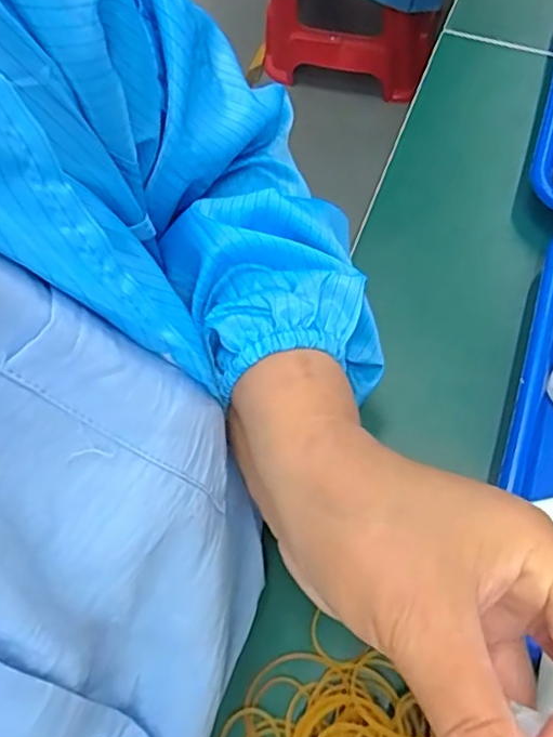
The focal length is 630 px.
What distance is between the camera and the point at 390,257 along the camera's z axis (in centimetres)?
40.6

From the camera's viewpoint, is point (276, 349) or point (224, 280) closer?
point (276, 349)

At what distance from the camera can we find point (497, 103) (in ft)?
1.467

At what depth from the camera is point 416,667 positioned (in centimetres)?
18.5

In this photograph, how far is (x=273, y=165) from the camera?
316 millimetres

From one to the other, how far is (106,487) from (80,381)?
0.128 ft

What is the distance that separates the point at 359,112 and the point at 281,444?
1.373 meters

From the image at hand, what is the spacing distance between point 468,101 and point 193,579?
0.387 meters

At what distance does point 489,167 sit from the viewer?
420mm

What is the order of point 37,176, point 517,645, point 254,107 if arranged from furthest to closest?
point 254,107 → point 517,645 → point 37,176

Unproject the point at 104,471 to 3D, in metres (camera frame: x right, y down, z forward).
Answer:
(-0.054, 0.032, 0.216)

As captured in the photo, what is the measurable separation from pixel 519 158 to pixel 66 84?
0.331 m

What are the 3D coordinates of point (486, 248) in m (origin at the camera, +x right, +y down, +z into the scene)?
(0.139, -0.080, 0.402)

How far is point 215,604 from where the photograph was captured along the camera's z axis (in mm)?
263

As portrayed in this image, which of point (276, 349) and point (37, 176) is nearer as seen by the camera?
point (37, 176)

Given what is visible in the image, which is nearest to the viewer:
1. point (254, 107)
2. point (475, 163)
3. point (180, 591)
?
point (180, 591)

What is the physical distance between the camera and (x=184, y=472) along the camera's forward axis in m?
0.233

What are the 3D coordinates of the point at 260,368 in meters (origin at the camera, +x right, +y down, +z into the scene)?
(-0.006, -0.001, 0.259)

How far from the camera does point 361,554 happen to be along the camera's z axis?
0.651ft

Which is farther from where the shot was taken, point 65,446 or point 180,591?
point 180,591

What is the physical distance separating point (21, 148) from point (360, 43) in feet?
4.368

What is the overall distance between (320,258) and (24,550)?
160 mm

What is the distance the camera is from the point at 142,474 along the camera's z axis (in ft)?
0.731
